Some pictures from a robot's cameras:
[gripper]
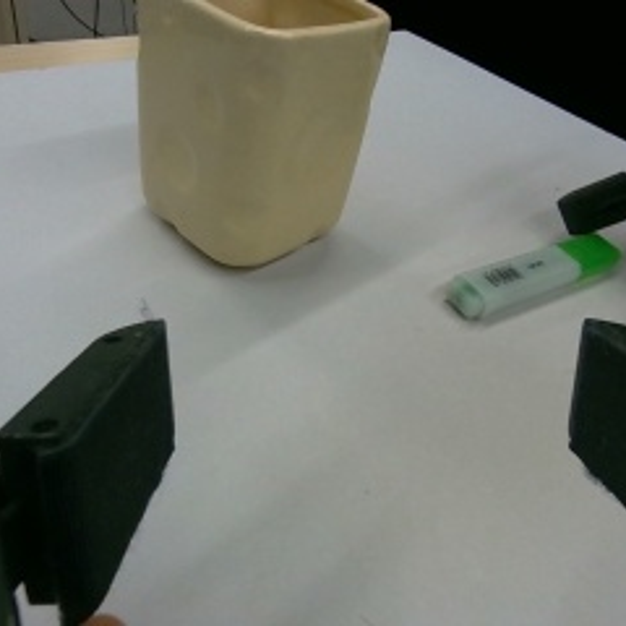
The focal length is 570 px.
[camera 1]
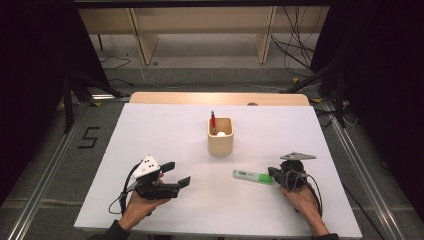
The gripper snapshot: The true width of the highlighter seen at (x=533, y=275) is 1.0 inches.
